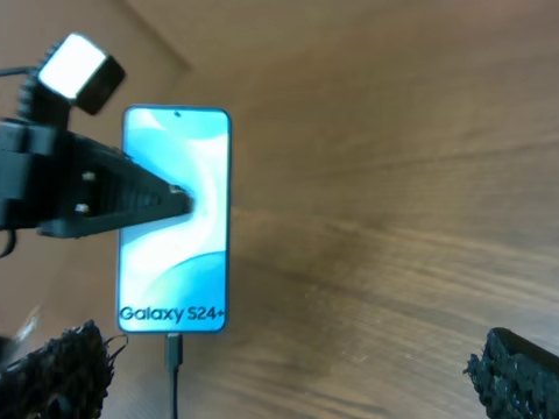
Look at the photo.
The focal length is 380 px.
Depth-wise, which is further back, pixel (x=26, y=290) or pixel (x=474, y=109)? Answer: pixel (x=26, y=290)
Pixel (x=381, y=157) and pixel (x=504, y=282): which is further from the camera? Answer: pixel (x=381, y=157)
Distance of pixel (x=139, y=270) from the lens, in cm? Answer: 26.4 centimetres
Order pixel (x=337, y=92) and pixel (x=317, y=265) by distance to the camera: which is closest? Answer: pixel (x=317, y=265)
